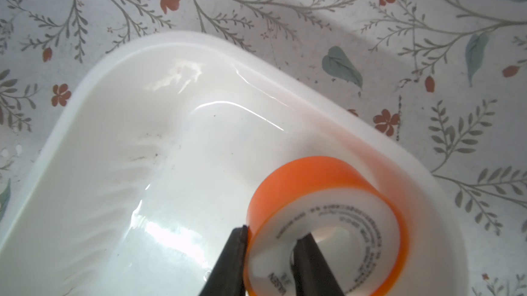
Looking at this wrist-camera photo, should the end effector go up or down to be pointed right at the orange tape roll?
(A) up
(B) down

A

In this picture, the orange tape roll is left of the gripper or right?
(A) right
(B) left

A

